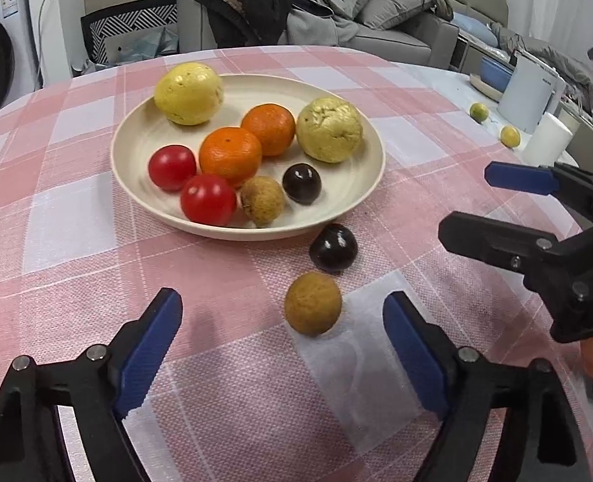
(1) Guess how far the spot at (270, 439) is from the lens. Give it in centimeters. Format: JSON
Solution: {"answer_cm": 10.4}
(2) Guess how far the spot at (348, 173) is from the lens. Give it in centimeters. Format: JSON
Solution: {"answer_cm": 20.7}
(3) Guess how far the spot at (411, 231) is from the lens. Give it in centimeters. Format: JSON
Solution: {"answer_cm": 18.7}
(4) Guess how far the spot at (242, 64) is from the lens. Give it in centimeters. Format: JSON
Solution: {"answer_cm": 33.0}
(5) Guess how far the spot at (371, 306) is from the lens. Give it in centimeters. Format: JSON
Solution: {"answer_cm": 15.0}
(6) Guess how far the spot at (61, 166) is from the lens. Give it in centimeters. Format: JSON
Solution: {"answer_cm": 17.7}
